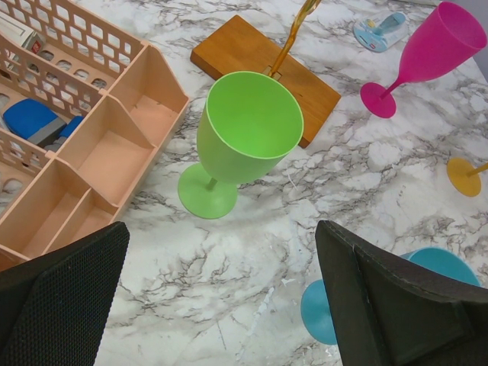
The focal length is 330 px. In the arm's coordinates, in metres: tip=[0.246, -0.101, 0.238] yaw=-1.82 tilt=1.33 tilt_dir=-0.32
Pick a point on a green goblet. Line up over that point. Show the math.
Green goblet: pixel (250, 126)
Where the gripper would land: (162, 295)
Gap right in the image ≈ 0.058 m
Gap up in the image ≈ 0.148 m
Image right, in the arm's axes = (cos(yaw), sin(yaw)) = (cos(-1.82), sin(-1.82)) = (-0.247, -0.969)
Image up, in the arm's axes = (-sin(yaw), cos(yaw)) = (0.969, -0.247)
Move = gap right × image right + gap up × image up = 0.058 × (-0.247, -0.969) + 0.148 × (0.969, -0.247) = (0.129, -0.093) m
New position = tip + move = (0.246, -0.101) + (0.129, -0.093) = (0.375, -0.194) m
Length of the move = √(0.129² + (-0.093)²) = 0.159 m
Lined up before moving (within 0.02 m)? 0.159 ≥ 0.02, so no
